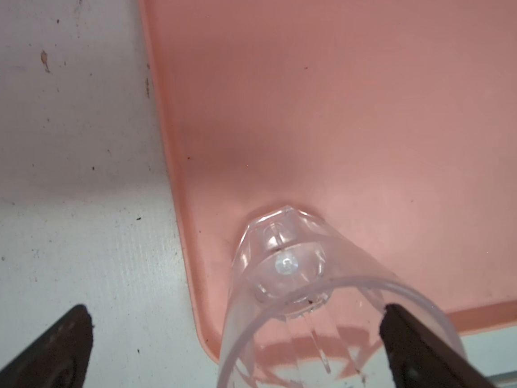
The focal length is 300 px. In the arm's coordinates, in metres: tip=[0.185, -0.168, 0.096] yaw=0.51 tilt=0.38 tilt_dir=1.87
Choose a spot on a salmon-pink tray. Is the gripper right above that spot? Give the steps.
Salmon-pink tray: pixel (405, 50)
Spot straight below the gripper: (223, 229)
Offset right in the picture ≈ 0.104 m
Offset up in the picture ≈ 0.095 m
Picture right, in the arm's axes = (cos(yaw), sin(yaw)) = (cos(0.51), sin(0.51)) = (0.873, 0.488)
Picture up, in the arm's axes = (-sin(yaw), cos(yaw)) = (-0.488, 0.873)
Move = offset right * picture right + offset up * picture up = 0.104 * (0.873, 0.488) + 0.095 * (-0.488, 0.873) = (0.044, 0.134) m
New position = tip + move = (0.185, -0.168) + (0.044, 0.134) = (0.229, -0.034) m
Distance to move = sqrt(0.044^2 + 0.134^2) = 0.141 m
Lined up (within 0.02 m)? 0.141 >= 0.02, so no
